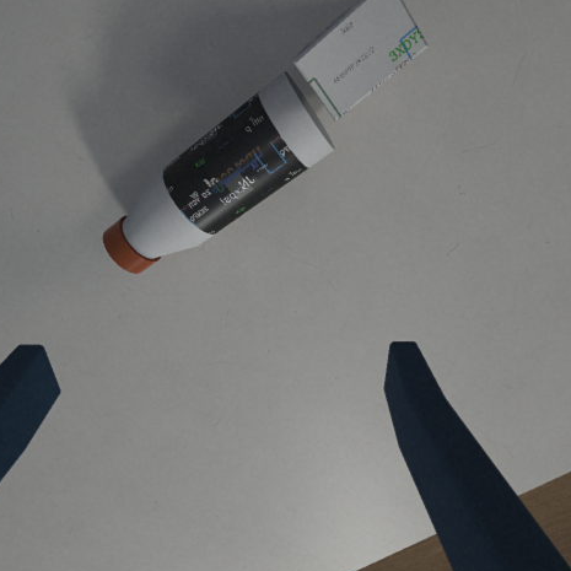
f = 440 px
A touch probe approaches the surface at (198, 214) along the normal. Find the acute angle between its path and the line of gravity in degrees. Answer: 13 deg
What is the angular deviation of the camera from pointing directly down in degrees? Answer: 29 deg
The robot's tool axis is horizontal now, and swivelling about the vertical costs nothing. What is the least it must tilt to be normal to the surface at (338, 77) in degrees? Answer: 90 deg
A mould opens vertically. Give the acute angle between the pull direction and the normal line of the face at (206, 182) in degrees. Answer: 14 deg
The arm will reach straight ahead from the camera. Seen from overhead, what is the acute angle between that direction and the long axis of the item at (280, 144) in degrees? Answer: 50 deg
